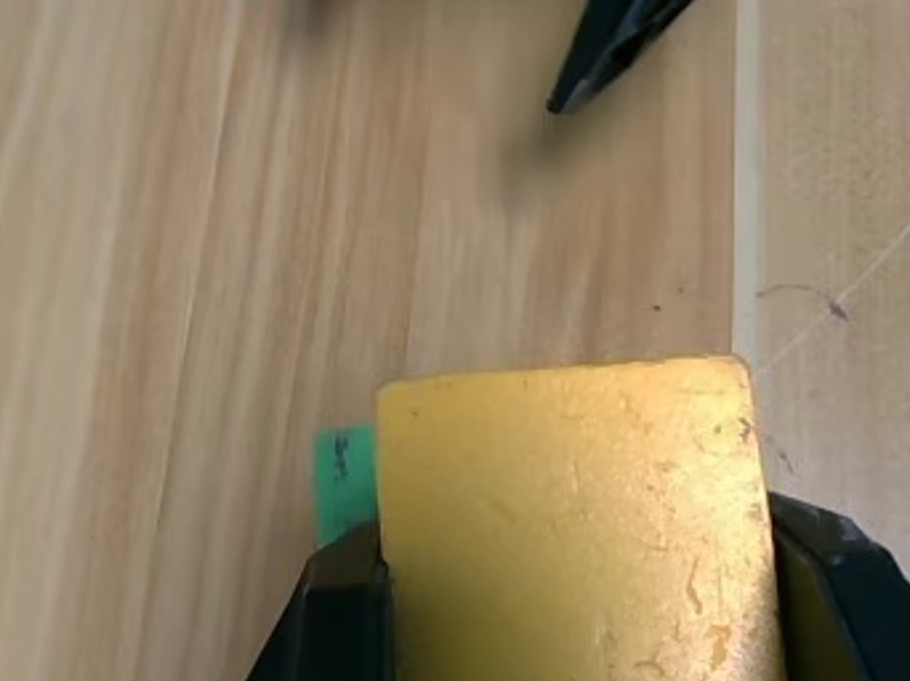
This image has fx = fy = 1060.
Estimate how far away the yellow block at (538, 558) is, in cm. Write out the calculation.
True size ≈ 3.9 cm
Endpoints: (392, 571), (771, 539)
Size in the image = √((771 − 392)² + (571 − 539)²) = 380 px
Distance from the camera = focal length × true size ÷ size in the image = 1060 × 3.9 ÷ 380 = 10.9 cm
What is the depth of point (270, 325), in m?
0.270
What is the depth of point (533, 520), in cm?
11.1
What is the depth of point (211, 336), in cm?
27.1
